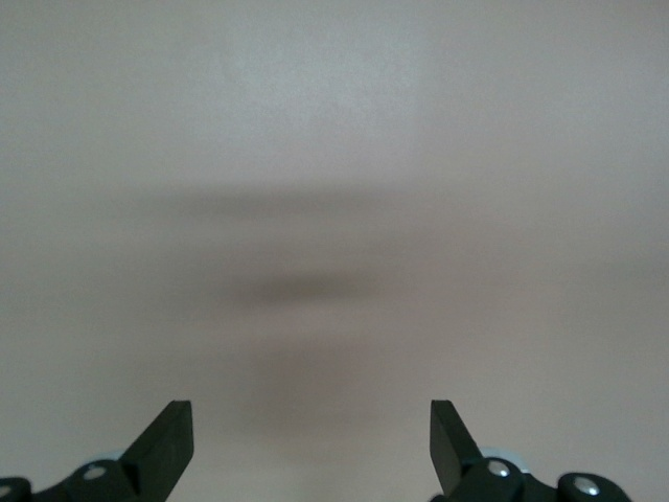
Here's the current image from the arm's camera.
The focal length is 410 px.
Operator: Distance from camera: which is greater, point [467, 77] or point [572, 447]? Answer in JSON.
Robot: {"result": "point [572, 447]"}
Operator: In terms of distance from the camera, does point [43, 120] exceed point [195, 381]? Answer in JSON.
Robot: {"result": false}
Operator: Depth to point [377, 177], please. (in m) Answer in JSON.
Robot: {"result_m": 0.461}
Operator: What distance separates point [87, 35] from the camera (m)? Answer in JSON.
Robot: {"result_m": 0.395}
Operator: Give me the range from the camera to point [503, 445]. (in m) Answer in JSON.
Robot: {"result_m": 0.582}
